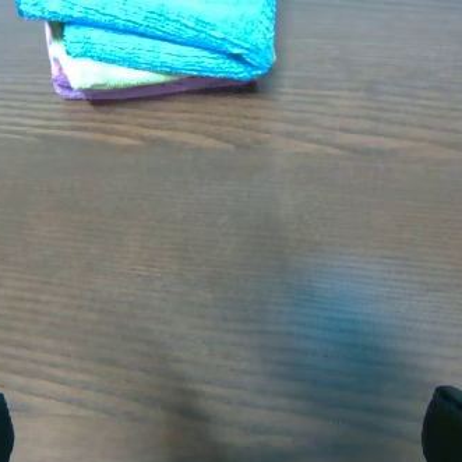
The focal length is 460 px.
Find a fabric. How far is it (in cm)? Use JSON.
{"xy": [187, 36], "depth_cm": 27.8}
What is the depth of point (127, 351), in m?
0.217
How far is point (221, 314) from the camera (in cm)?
22.6
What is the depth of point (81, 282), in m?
0.242
